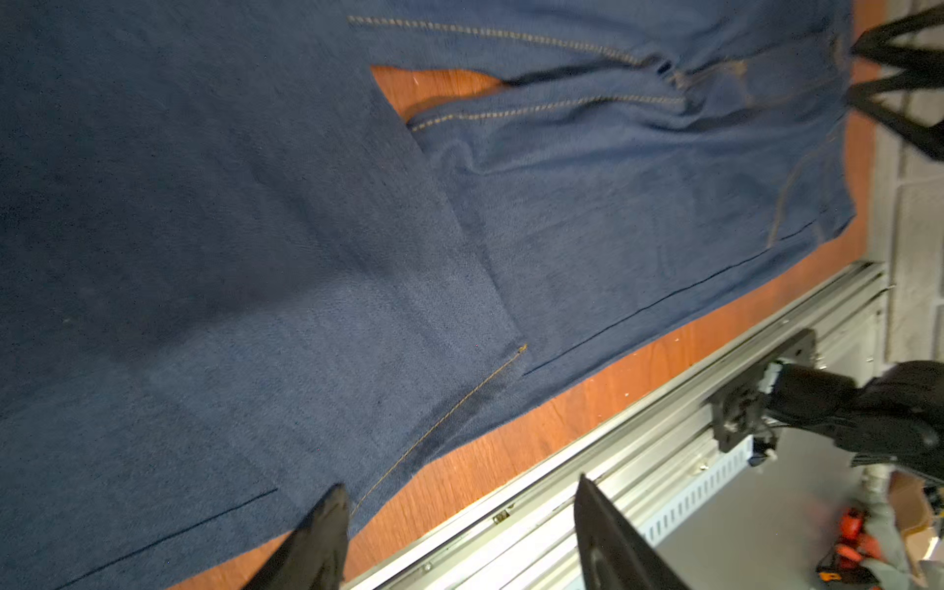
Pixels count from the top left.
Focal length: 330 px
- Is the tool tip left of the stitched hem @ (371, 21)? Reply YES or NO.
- NO
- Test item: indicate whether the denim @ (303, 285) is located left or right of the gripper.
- left
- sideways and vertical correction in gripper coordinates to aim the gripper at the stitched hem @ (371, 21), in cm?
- 4.4 cm left, then 13.2 cm up
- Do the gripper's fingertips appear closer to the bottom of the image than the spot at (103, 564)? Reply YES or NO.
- NO
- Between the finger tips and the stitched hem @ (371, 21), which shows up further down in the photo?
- the finger tips
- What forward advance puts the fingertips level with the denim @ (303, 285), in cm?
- roughly 10.0 cm
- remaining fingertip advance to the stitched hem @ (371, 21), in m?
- roughly 0.149 m
